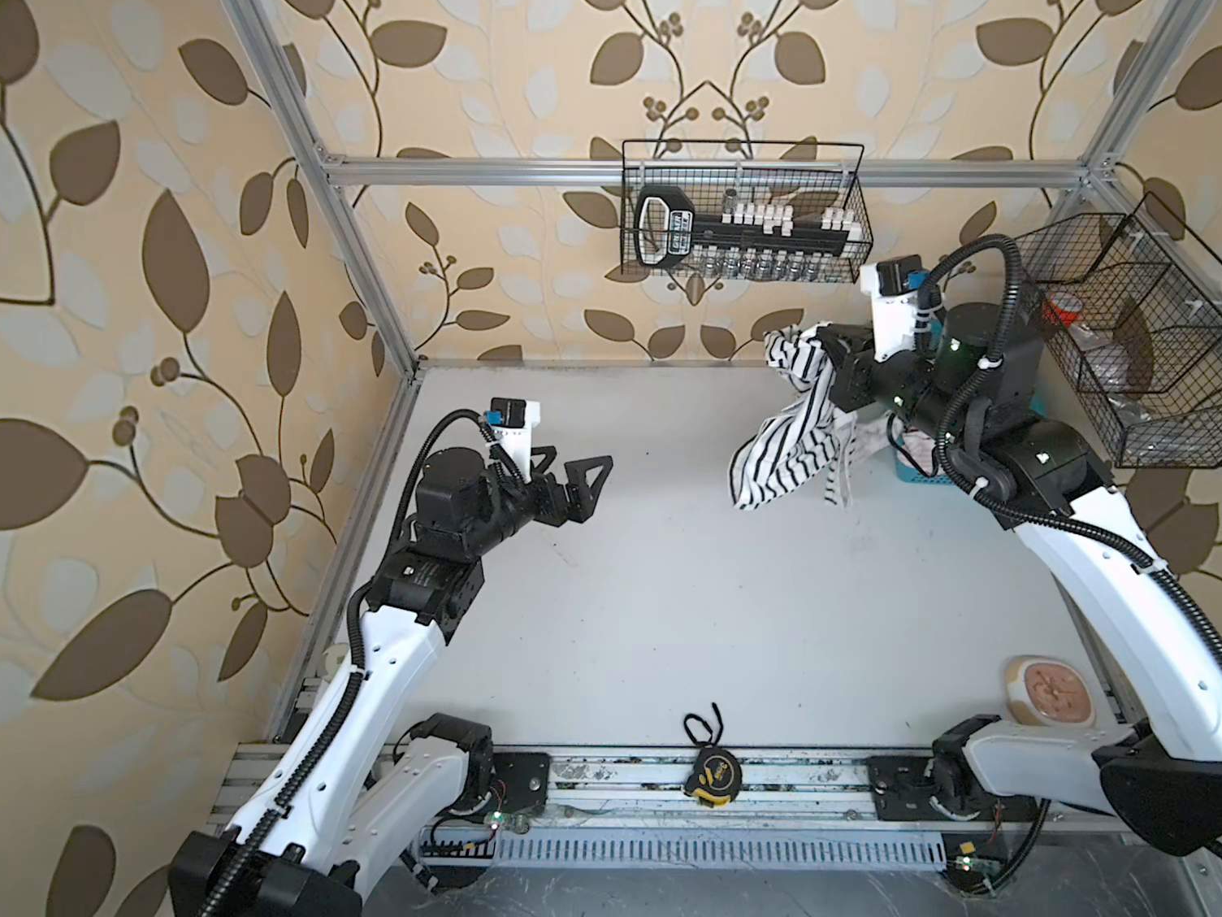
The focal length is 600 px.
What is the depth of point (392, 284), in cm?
112.5
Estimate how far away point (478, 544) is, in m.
0.599
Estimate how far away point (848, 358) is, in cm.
55.8
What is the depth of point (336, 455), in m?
1.012
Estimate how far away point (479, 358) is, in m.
1.265
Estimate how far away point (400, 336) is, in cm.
119.9
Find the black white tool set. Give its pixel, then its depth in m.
(743, 239), 0.850 m
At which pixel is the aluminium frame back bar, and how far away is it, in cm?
(323, 173), 92.7 cm
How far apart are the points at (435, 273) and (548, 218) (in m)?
0.251
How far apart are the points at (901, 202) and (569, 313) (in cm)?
62.4
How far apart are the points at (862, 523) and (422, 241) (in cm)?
89.9
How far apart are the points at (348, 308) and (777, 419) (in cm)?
79.8
